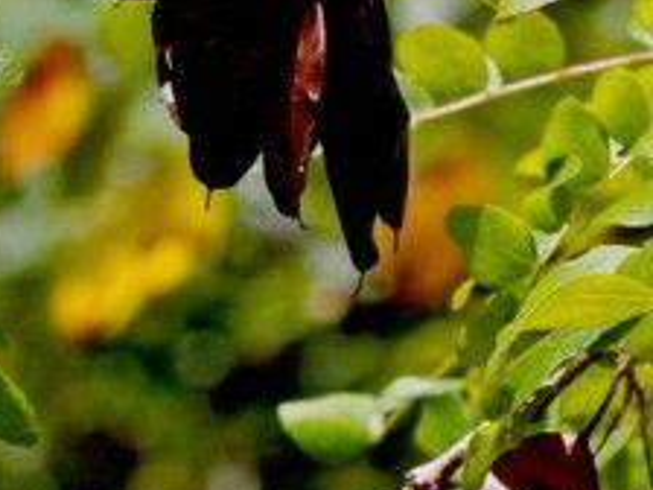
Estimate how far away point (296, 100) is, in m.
1.39
